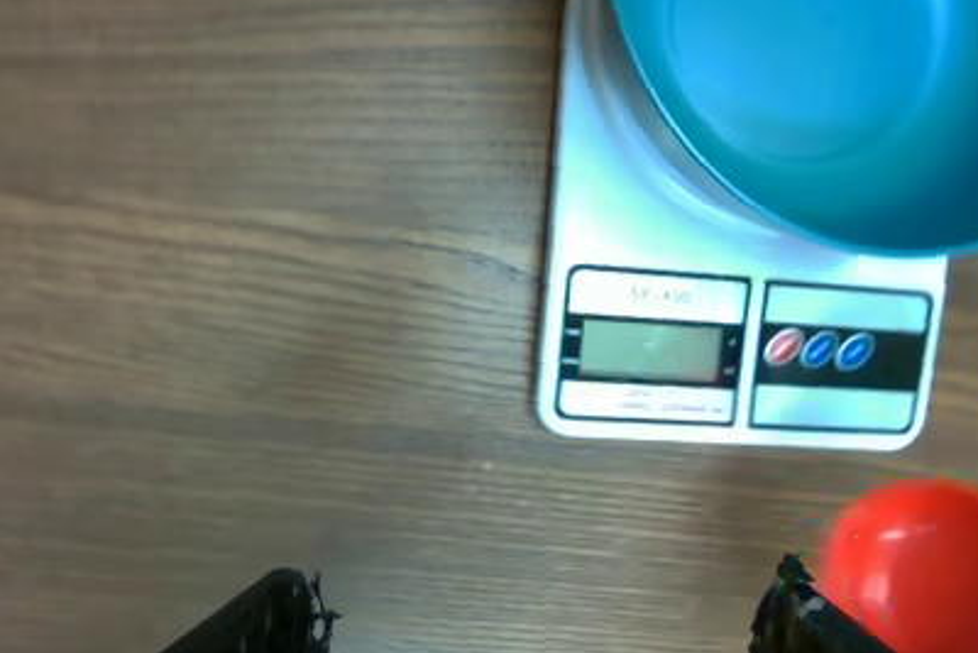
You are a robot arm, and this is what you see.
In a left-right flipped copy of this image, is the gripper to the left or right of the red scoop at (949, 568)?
right

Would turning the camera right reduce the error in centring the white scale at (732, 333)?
yes

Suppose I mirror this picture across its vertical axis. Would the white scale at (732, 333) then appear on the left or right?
left

